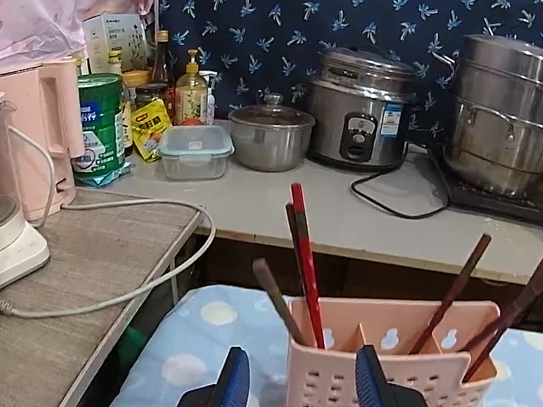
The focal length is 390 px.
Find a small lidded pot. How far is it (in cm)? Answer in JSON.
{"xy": [271, 135], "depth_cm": 78.6}
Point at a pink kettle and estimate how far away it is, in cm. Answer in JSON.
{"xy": [43, 126], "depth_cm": 47.4}
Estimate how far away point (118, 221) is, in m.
0.549
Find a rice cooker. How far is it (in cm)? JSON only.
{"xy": [360, 112], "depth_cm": 79.2}
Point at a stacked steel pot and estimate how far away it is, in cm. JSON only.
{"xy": [511, 119], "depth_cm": 65.6}
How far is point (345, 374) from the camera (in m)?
0.279
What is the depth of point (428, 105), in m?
1.041
